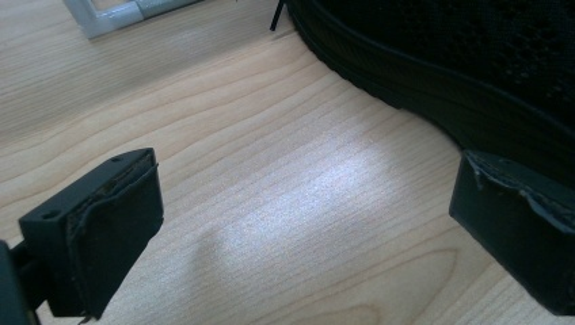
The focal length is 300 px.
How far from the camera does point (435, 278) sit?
112 millimetres

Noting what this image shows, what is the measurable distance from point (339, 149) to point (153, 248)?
0.09 metres

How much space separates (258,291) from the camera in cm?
11.1

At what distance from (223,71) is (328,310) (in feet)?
0.43

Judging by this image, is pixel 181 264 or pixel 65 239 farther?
pixel 181 264

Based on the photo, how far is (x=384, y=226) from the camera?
12.2cm

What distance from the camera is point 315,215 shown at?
12.5 cm

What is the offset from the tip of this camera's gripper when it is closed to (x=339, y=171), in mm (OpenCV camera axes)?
(14, 2, 23)

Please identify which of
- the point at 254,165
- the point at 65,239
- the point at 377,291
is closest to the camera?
the point at 65,239

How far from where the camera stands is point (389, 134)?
5.65 inches

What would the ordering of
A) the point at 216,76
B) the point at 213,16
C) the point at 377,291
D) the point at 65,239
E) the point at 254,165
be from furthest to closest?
the point at 213,16 > the point at 216,76 > the point at 254,165 > the point at 377,291 > the point at 65,239

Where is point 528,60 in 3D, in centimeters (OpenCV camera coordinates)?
(7.9, -3.4, 9.6)

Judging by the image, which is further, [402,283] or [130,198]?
[402,283]

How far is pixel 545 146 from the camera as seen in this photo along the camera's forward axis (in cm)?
9.9

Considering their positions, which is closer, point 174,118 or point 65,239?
point 65,239

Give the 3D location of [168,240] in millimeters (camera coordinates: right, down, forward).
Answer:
(-49, 32, 120)

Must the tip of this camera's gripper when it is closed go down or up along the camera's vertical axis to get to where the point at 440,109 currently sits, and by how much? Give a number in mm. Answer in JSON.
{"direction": "up", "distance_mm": 26}

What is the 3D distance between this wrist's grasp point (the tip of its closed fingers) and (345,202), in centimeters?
2.6

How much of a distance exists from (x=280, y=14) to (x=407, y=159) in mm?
117

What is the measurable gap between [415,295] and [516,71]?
0.286ft

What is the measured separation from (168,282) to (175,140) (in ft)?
0.21

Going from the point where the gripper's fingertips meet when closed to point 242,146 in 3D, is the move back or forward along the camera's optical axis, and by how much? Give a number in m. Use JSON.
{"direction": "forward", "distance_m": 0.029}

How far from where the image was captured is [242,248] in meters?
0.12

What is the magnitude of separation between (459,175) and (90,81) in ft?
0.60

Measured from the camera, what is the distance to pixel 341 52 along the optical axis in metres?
0.15

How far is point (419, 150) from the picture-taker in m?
0.14

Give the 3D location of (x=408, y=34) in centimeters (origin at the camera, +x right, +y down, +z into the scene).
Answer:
(5.0, -5.4, 12.2)
